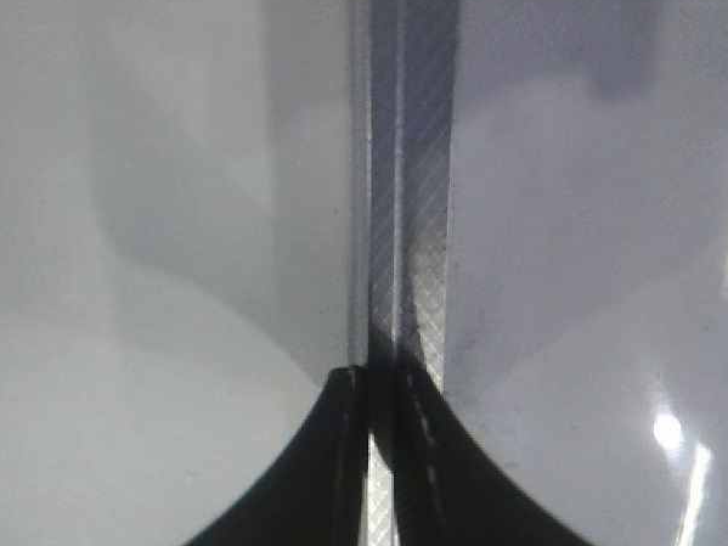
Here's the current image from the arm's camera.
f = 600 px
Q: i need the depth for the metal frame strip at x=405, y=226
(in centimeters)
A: Approximately 11.9 centimeters.
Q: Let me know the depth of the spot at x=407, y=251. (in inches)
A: Close to 4.7 inches.
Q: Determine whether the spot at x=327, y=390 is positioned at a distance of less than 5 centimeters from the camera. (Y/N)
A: N
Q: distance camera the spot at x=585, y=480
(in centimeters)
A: Roughly 14.9 centimeters.
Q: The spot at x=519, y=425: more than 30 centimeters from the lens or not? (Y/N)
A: N
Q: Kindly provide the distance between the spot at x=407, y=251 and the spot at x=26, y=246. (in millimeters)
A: Approximately 73 millimeters.
